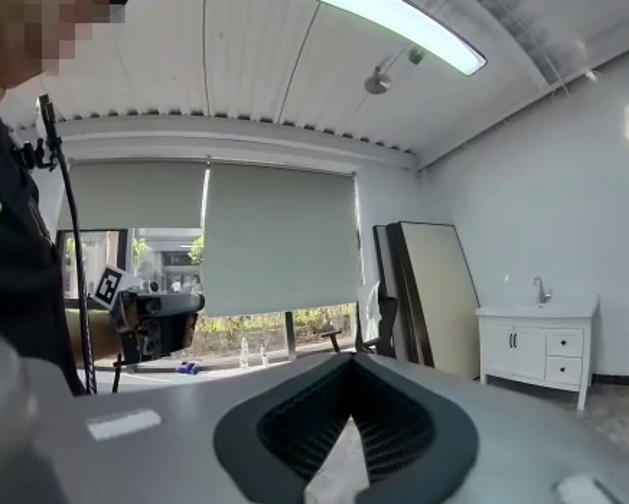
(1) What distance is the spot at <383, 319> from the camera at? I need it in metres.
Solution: 1.926 metres
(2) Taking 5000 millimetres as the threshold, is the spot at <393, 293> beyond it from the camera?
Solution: no
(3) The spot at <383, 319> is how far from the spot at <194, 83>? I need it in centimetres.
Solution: 278.8 centimetres
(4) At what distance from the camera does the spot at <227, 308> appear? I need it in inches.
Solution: 85.1 inches
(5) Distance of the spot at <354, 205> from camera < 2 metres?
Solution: no
